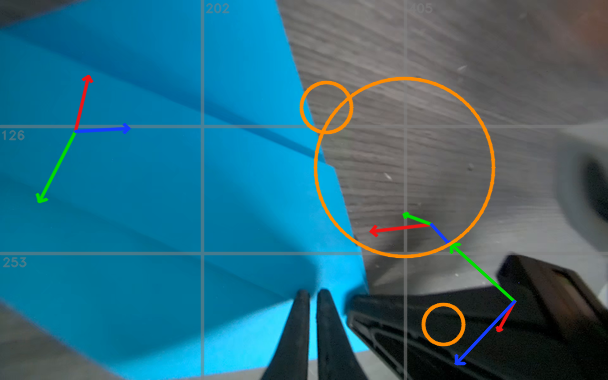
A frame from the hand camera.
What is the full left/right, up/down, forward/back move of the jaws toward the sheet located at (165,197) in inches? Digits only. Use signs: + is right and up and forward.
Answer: (-1.7, 2.2, -0.2)
